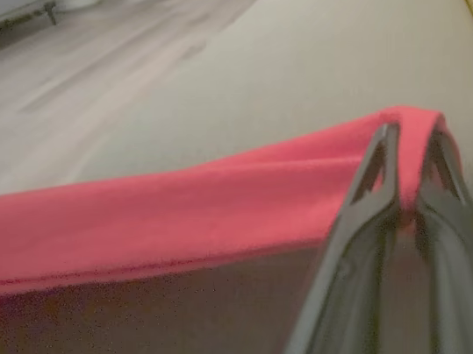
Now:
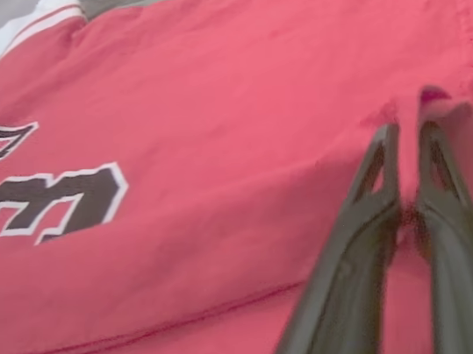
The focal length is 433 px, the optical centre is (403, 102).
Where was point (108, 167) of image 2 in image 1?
out of view
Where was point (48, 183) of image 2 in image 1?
out of view
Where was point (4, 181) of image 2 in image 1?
out of view
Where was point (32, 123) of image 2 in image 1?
out of view
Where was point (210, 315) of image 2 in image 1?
out of view
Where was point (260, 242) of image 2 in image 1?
out of view
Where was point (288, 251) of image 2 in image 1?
out of view
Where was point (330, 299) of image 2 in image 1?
on the gripper
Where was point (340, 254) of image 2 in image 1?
on the gripper
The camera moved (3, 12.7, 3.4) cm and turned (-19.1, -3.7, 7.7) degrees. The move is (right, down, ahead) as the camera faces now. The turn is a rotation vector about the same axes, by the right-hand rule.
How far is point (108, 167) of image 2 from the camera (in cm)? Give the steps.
Match in image 1: out of view, so can't triangulate
Depth by eye ≈ 16.4 cm
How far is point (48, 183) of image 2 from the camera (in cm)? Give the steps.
Match in image 1: out of view, so can't triangulate
Depth by eye ≈ 16.8 cm
